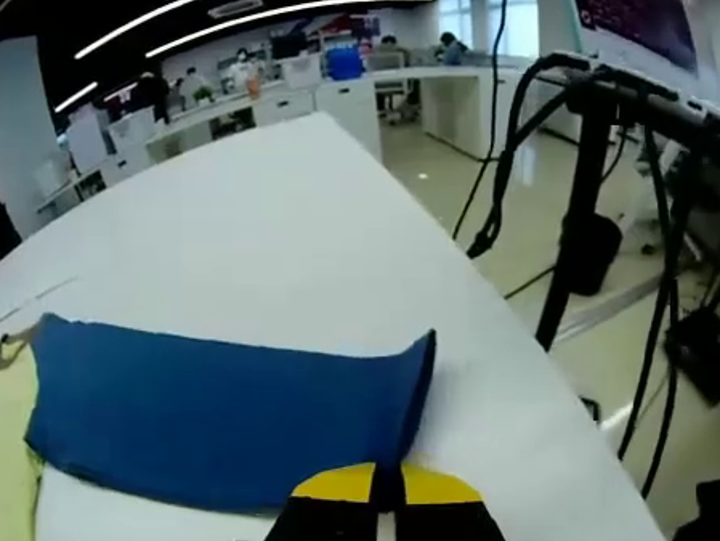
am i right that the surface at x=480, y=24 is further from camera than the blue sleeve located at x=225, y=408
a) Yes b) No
a) Yes
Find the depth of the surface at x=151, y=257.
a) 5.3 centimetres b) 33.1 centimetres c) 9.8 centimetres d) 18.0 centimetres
b) 33.1 centimetres
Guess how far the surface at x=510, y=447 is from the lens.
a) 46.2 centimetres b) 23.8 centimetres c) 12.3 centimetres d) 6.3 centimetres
c) 12.3 centimetres
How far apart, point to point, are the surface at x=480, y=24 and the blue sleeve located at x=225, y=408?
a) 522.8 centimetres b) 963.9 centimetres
a) 522.8 centimetres
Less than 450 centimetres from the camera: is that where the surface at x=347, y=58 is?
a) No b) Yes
b) Yes
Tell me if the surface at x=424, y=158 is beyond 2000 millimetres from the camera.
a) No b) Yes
b) Yes
